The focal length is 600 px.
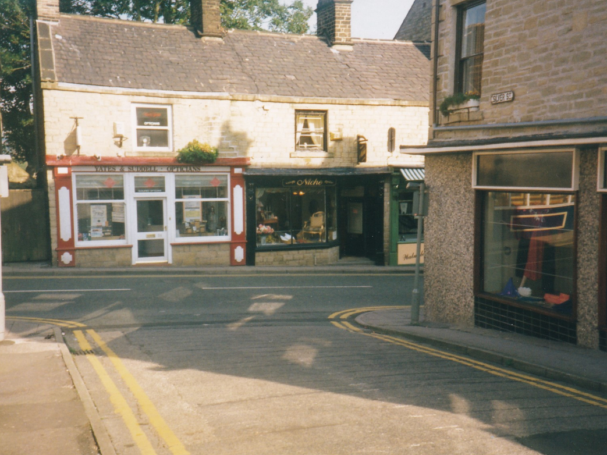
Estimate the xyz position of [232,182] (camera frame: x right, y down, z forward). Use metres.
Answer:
(-2.44, -1.53, 20.73)

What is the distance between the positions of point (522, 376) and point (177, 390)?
4.26m

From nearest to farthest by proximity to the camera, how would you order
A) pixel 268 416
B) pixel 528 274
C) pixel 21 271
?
1. pixel 268 416
2. pixel 528 274
3. pixel 21 271

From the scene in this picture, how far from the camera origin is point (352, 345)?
9.44 meters

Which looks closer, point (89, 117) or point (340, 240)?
point (89, 117)

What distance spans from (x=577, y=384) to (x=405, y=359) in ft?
7.22

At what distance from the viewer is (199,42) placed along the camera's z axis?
22137mm

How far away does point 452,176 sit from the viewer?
11174 millimetres

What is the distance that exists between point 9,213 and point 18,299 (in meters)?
7.32

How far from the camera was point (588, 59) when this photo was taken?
337 inches

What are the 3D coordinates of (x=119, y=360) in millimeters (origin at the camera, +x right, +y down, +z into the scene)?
(-2546, 1842, 8364)

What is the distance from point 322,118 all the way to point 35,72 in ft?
35.6

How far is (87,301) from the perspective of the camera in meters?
13.4

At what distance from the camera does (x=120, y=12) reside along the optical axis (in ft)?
101

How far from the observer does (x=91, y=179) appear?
1912 cm

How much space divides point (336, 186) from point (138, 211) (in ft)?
23.2

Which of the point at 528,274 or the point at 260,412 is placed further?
the point at 528,274

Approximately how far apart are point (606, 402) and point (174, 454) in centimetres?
461

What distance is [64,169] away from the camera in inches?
732

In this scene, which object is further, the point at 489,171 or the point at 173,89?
the point at 173,89

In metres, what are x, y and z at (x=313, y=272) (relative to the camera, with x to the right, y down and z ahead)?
(0.33, 1.49, 19.87)

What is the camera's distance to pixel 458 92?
442 inches

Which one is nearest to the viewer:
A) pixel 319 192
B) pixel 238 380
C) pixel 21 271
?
pixel 238 380
